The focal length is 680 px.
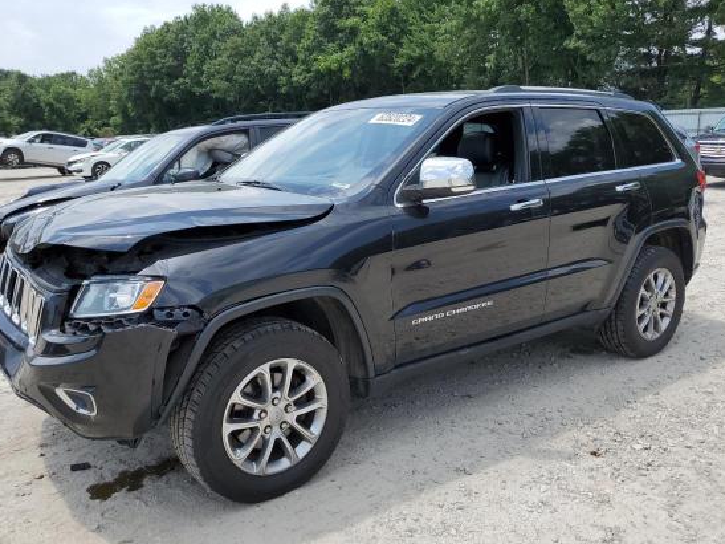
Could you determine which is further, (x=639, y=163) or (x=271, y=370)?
(x=639, y=163)

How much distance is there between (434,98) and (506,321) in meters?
1.38

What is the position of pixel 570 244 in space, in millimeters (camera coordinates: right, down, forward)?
(1306, -170, 4306)

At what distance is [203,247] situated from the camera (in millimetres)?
2949

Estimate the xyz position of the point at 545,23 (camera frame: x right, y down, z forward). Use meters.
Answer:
(9.67, -13.13, 36.56)

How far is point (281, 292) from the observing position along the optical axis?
10.1 feet

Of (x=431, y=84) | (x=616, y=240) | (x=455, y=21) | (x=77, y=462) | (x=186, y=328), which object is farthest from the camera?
(x=431, y=84)

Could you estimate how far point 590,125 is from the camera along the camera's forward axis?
15.0 feet

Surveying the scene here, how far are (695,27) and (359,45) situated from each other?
22164 millimetres

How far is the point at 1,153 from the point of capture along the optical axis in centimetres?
2622

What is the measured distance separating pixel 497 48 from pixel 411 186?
38954 mm

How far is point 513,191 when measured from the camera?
4.00m

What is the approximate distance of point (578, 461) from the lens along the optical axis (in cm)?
351

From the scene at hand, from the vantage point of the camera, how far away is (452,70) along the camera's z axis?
43.9 m

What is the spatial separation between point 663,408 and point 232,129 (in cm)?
531

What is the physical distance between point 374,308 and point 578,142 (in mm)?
1991

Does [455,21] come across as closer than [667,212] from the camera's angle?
No

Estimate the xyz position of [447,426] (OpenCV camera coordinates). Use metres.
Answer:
(0.49, 0.89, 3.93)

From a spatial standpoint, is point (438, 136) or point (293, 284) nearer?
point (293, 284)

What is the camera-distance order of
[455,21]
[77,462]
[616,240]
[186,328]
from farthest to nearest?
[455,21], [616,240], [77,462], [186,328]

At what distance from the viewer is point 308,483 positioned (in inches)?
130

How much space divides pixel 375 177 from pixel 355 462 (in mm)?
1478

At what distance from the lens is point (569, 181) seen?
4.30 meters
